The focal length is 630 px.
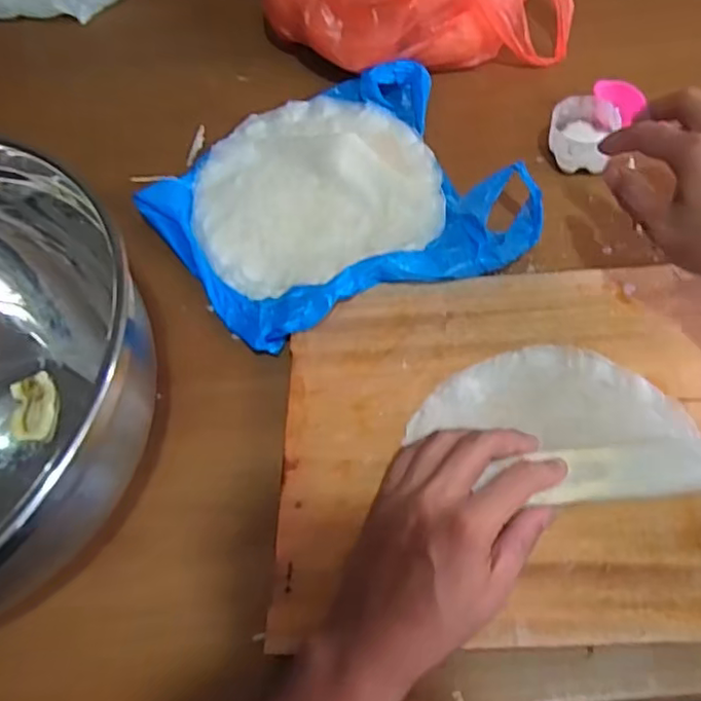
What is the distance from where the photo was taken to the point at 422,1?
51.0 cm

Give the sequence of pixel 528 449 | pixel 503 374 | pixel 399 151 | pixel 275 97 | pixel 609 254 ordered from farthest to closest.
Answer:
1. pixel 275 97
2. pixel 399 151
3. pixel 609 254
4. pixel 503 374
5. pixel 528 449

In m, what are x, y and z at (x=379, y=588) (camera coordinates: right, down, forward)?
(0.017, 0.124, 0.334)

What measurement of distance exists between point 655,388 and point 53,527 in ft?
1.191

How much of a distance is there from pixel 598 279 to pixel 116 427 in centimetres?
33.3

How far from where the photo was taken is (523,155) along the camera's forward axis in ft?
1.774

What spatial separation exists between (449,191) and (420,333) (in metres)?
0.145

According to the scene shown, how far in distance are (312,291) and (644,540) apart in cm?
27.9

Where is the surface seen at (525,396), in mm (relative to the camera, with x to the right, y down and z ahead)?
(121, 31, 417)

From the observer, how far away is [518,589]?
0.372 m

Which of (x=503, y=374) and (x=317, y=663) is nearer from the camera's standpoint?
(x=317, y=663)

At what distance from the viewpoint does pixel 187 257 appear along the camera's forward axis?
538 millimetres

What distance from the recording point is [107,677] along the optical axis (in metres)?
0.575

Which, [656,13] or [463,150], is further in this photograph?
[656,13]

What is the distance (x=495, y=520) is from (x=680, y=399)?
0.172 m

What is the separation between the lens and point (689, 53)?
25.25 inches

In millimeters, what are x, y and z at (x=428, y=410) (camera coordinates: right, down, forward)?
(55, 40, 426)

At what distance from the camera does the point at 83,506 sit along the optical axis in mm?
349

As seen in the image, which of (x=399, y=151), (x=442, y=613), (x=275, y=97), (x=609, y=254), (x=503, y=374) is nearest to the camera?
(x=442, y=613)

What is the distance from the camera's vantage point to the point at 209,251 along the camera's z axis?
53.5 centimetres

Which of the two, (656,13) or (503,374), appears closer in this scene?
(503,374)

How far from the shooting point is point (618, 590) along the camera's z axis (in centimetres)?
36.0

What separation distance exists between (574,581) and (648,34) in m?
0.602
